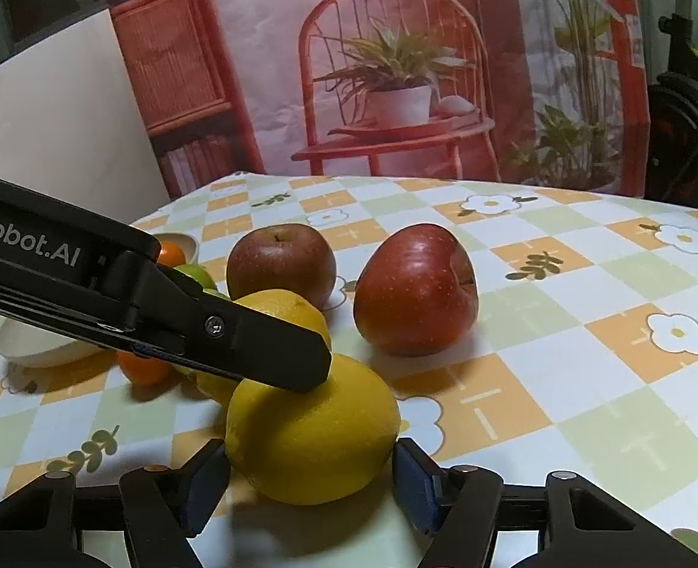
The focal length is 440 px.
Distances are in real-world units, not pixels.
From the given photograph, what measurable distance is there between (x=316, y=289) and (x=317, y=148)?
0.742 metres

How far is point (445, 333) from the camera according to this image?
19.7 centimetres

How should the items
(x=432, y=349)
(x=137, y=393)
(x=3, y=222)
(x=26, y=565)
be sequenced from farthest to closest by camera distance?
(x=137, y=393) → (x=432, y=349) → (x=3, y=222) → (x=26, y=565)

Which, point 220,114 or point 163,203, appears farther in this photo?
point 163,203

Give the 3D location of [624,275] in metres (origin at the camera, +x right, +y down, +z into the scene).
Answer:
(0.182, -0.011, 0.257)

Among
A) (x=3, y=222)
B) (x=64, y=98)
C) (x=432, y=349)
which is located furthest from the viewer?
(x=64, y=98)

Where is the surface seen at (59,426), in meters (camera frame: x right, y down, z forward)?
(-0.174, 0.082, 0.221)

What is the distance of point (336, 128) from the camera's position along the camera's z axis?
91.6cm

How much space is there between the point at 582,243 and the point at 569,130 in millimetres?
862

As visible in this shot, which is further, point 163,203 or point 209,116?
point 163,203

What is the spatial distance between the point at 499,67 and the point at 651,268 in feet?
2.674

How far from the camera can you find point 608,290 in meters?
0.246

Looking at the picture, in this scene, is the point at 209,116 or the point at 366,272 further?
the point at 209,116

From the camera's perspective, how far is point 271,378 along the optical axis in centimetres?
12.3

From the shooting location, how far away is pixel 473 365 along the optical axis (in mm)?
212

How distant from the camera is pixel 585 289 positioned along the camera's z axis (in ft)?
0.829

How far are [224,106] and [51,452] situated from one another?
794 millimetres

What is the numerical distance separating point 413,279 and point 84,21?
1.271 m

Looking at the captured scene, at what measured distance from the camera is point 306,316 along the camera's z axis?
0.645ft

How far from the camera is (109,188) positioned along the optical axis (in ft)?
3.761

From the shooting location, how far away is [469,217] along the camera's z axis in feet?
1.248

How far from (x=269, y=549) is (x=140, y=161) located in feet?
3.990

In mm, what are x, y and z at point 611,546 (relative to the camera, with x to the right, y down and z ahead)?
(45, 41, 56)
